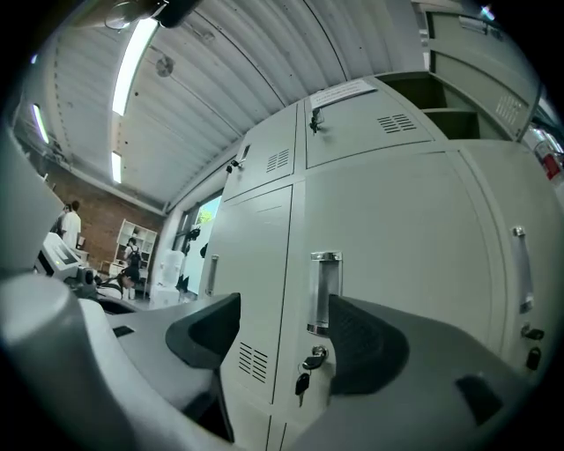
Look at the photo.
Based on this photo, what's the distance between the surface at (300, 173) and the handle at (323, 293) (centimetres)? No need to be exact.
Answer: 23 cm
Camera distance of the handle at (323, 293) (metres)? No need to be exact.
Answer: 0.16 m
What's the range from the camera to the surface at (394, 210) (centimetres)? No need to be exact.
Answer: 15 cm
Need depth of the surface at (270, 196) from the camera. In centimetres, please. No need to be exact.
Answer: 29 cm
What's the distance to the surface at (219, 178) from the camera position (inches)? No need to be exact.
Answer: 79 in
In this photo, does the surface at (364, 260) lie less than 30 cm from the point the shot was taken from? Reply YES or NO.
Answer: YES
